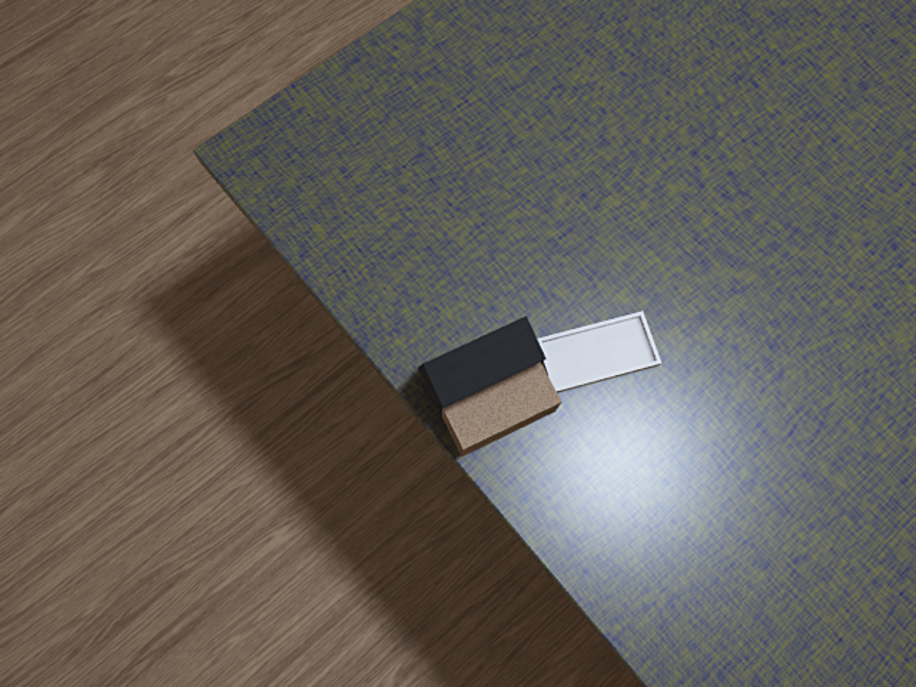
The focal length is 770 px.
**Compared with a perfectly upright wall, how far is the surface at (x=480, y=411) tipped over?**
Roughly 90°

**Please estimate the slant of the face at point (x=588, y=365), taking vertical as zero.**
Roughly 90°

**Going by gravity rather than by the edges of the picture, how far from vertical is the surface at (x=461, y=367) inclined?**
Roughly 76°

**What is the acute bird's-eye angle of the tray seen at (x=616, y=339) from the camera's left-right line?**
Roughly 15°

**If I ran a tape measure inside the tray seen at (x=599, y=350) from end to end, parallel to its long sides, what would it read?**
Roughly 117 millimeters

